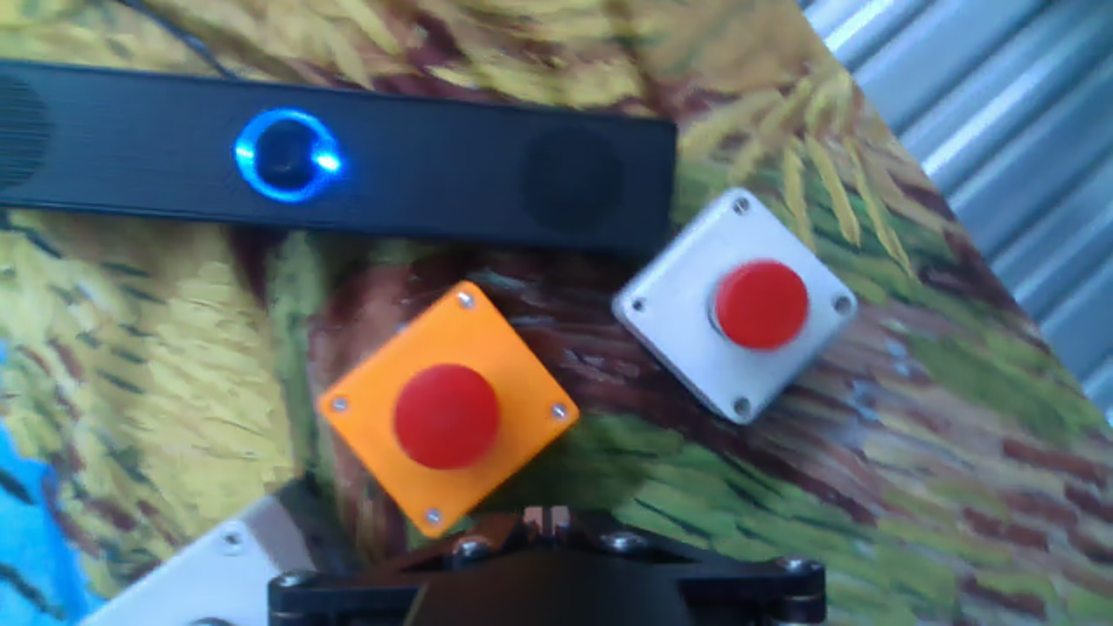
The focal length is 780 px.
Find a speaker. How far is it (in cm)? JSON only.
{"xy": [126, 141], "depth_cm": 31.7}
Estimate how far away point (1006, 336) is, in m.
0.397
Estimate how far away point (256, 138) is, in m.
0.317
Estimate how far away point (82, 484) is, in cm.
36.6
